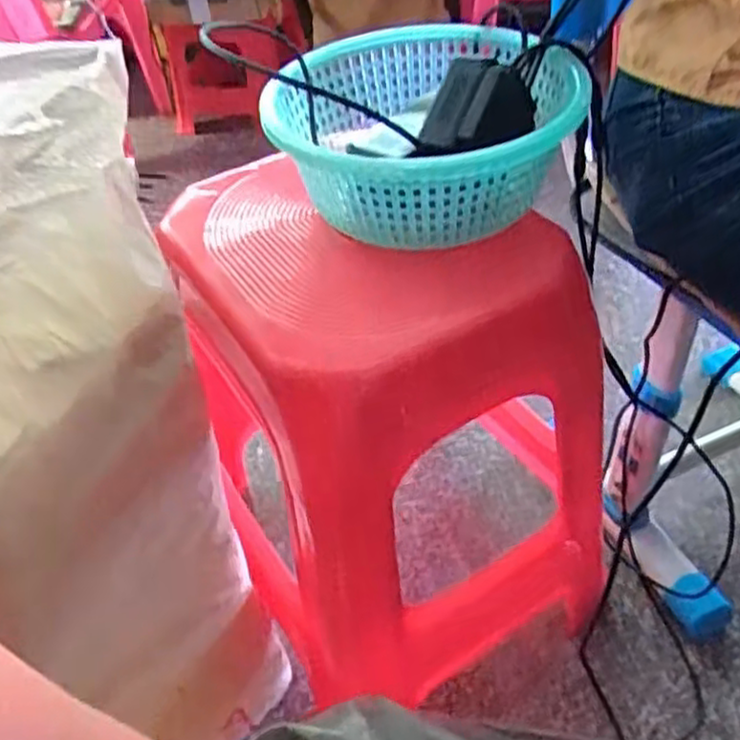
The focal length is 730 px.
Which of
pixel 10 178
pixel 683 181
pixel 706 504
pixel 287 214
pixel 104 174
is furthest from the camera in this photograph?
pixel 706 504

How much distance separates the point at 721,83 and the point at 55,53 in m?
0.470

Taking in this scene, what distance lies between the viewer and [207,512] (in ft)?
1.887

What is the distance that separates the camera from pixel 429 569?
0.914 meters

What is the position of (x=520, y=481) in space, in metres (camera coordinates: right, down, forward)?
(0.205, 0.152, 0.989)

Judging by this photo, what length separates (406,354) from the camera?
0.475 metres

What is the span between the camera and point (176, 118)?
6.059 ft

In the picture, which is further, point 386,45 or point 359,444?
point 386,45

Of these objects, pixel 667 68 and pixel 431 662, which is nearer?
pixel 667 68

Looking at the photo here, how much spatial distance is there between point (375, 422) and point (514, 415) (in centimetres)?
35.0

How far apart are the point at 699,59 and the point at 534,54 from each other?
120mm

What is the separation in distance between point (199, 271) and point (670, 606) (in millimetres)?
627

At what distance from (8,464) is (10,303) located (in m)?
0.087

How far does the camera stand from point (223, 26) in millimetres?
1672

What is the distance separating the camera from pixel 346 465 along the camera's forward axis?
0.539 metres

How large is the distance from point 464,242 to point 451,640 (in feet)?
1.193

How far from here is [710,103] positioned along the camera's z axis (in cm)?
51.0

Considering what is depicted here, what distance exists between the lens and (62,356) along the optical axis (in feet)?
1.281

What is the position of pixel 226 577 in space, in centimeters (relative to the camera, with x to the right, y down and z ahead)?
(-12.2, 17.6, 61.6)

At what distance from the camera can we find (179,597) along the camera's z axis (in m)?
0.587

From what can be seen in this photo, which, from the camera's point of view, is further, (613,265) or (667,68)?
(613,265)

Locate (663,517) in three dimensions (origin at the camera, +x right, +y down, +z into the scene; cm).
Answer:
(37.5, 18.9, 93.1)

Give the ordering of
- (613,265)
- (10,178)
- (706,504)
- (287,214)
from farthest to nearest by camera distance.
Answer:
(613,265) → (706,504) → (287,214) → (10,178)
